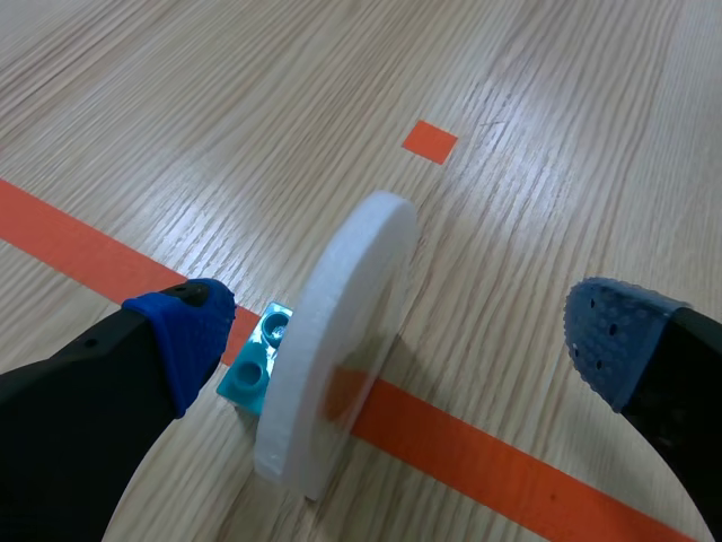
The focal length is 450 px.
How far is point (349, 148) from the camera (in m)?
0.19
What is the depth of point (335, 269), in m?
0.08
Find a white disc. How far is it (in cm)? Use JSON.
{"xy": [329, 335], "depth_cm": 7.6}
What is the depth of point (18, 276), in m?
0.16
